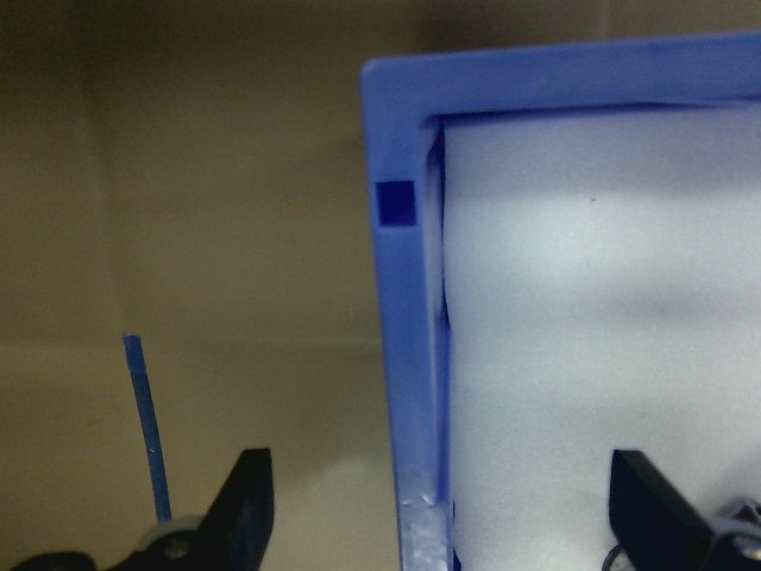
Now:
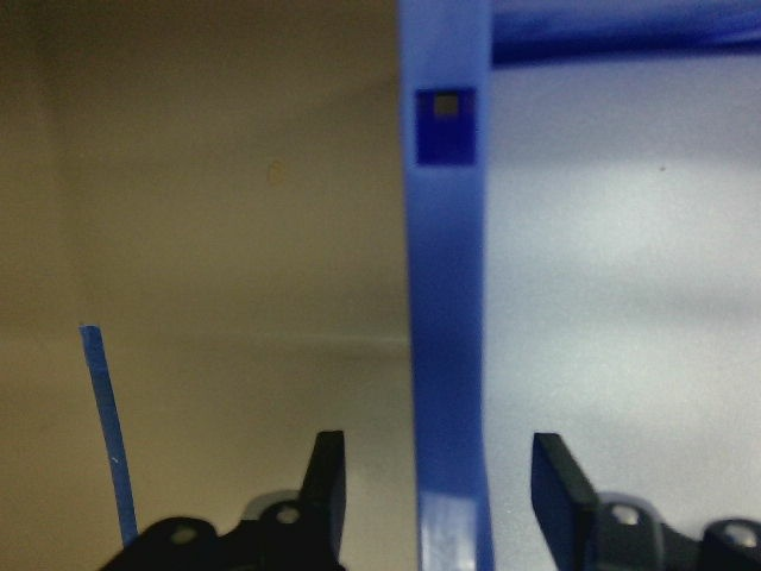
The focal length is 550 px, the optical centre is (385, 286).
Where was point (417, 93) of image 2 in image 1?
[377, 183]
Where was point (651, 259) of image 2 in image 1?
[589, 271]
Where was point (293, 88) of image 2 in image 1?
[298, 139]
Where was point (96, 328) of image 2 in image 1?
[137, 338]
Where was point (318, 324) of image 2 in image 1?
[323, 330]
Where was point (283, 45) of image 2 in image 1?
[290, 106]
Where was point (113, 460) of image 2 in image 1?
[150, 451]
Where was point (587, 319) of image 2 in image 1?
[542, 320]
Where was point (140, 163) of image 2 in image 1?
[174, 201]
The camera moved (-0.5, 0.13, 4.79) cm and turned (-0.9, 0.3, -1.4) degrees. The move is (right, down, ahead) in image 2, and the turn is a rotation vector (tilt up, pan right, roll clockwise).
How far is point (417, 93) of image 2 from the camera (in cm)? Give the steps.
Match in image 1: (377, 183)
Lens distortion: small
Corrected for the turn = (377, 183) rotated by (0.9, -0.3, 1.4) degrees = (377, 174)
Disparity in y = 174 - 93 = 81 px
Pixels from centre = 174 - 286 = -112 px
Depth = (focal length * move down - pixels from centre * move ahead) / disparity = (550 * 0.13 - (-112) * 4.79) / 81 = (71.5 - (-536.48)) / 81 = 607.98 / 81 = 7.5 cm
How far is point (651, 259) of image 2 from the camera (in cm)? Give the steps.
Match in image 1: (589, 271)
Lens distortion: small
Corrected for the turn = (589, 271) rotated by (0.9, -0.3, 1.4) degrees = (586, 267)
Disparity in x = 586 - 651 = -65 px
Pixels from centre = 586 - 385 = 201 px
Depth = (focal length * move right - pixels from centre * move ahead) / disparity = (550 * (-0.5) - 201 * 4.79) / (-65) = (-275 - 962.79) / (-65) = -1237.79 / (-65) = 19.0 cm
